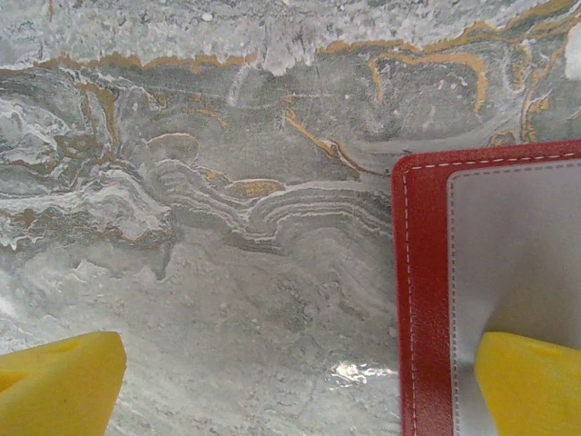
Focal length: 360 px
Operator: How deep is the open red wallet @ x=422, y=272 relative to the fingertips, in the gripper's pointing direction?
Robot: 1.0 centimetres
Operator: sideways move needed to align with the open red wallet @ x=422, y=272?
1. right by 3.2 centimetres
2. left by 3.2 centimetres
Robot: 1
Operator: Looking through the wrist camera, do I go up or down to face the open red wallet @ x=422, y=272 head-on?
1. down
2. up
Robot: 2
